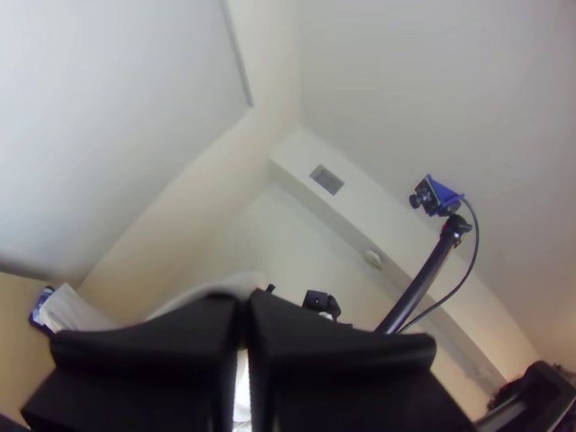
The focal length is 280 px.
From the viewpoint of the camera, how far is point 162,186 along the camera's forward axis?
123.0cm

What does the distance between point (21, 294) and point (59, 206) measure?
1.227 ft

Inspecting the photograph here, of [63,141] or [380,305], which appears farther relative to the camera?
[380,305]

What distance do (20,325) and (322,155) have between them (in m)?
1.935

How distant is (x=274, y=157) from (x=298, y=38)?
2.884 ft

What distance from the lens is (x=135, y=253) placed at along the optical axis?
4.447 feet

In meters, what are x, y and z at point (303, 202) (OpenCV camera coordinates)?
(0.122, -0.108, 2.147)

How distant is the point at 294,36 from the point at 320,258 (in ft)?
4.977

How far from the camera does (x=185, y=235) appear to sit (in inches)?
66.82

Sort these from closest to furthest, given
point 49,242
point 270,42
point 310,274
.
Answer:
point 49,242 < point 270,42 < point 310,274

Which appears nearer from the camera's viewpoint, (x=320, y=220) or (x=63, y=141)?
(x=63, y=141)

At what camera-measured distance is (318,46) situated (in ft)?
4.025

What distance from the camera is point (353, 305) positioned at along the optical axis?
195.3cm

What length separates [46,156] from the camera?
0.615 m

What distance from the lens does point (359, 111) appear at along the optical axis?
1437 millimetres

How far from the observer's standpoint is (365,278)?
201.4cm

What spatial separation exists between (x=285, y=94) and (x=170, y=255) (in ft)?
4.145

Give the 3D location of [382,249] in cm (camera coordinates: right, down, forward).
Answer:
(62.6, 21.3, 174.5)

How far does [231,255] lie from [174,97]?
1.361 m

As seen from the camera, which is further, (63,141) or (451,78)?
(451,78)

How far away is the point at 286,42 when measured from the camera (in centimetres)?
121.4

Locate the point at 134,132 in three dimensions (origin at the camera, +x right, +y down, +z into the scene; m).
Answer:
(-0.567, -0.324, 0.894)

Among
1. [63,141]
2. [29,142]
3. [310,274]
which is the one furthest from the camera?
[310,274]
